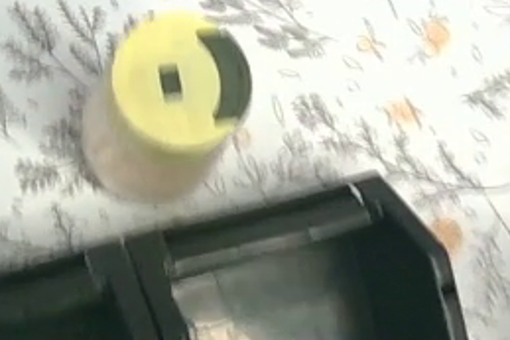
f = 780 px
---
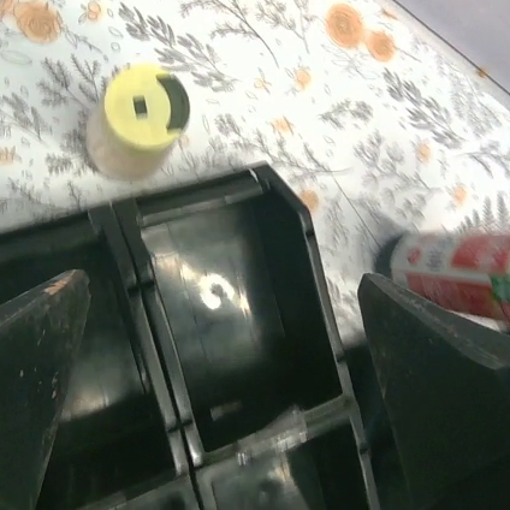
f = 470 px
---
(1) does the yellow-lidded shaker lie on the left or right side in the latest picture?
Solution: Left
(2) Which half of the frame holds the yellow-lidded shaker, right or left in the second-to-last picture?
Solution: Left
